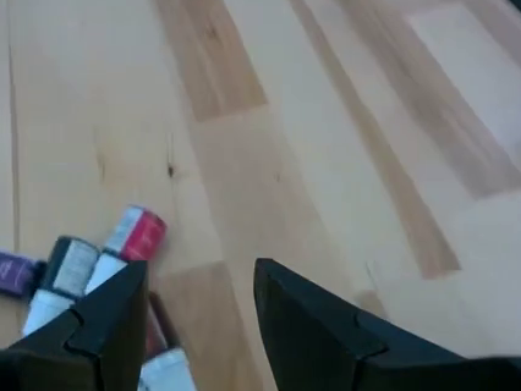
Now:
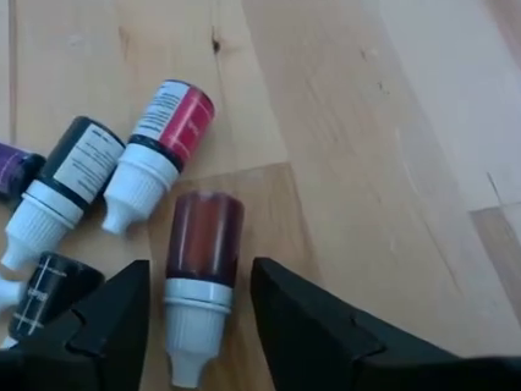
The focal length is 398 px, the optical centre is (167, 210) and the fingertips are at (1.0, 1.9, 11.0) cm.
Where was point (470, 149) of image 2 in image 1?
[353, 247]
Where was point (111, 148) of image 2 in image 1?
[91, 255]
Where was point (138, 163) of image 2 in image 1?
[108, 268]
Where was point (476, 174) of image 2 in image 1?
[358, 265]
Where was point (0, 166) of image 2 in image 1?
[15, 274]
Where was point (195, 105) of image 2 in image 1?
[148, 224]
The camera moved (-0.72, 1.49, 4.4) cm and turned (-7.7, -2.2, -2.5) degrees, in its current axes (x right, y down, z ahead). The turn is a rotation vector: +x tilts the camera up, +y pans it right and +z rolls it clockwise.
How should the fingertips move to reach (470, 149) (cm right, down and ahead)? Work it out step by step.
Same point in image 1: (353, 247)
Lens distortion: small
With the camera's turn undone = (353, 247) rotated by (7.7, 2.2, 2.5) degrees = (370, 202)
Disparity in x = 370 - 470 = -100 px
Pixels from centre = 370 - 167 = 203 px
Depth = (focal length * move right - pixels from centre * move ahead) / disparity = (398 * (-0.72) - 203 * 4.4) / (-100) = (-286.56 - 893.2) / (-100) = -1179.76 / (-100) = 11.8 cm
Right of the camera = (x - centre x) * depth / focal length = (470 - 167) * 11.8 / 398 = 9.0 cm
Down from the camera = (y - centre y) * depth / focal length = (149 - 210) * 11.8 / 398 = -1.8 cm
Offset = (right, down, depth) - fingertips = (9.0, -1.8, 11.8) - (1.0, 1.9, 11.0) = (8.0, -3.7, 0.8) cm
Is that point where the fingertips would close? no
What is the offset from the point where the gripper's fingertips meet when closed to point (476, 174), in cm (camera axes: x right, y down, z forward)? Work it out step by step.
Same point in image 1: (358, 265)
Lens distortion: small
With the camera's turn undone = (358, 265) rotated by (7.7, 2.2, 2.5) degrees = (373, 220)
Disparity in x = 373 - 476 = -103 px
Pixels from centre = 373 - 167 = 206 px
Depth = (focal length * move right - pixels from centre * move ahead) / disparity = (398 * (-0.72) - 206 * 4.4) / (-103) = (-286.56 - 906.4) / (-103) = -1192.96 / (-103) = 11.6 cm
Right of the camera = (x - centre x) * depth / focal length = (476 - 167) * 11.6 / 398 = 9.0 cm
Down from the camera = (y - centre y) * depth / focal length = (174 - 210) * 11.6 / 398 = -1.0 cm
Offset = (right, down, depth) - fingertips = (9.0, -1.0, 11.6) - (1.0, 1.9, 11.0) = (8.0, -2.9, 0.6) cm
Is that point where the fingertips would close? no
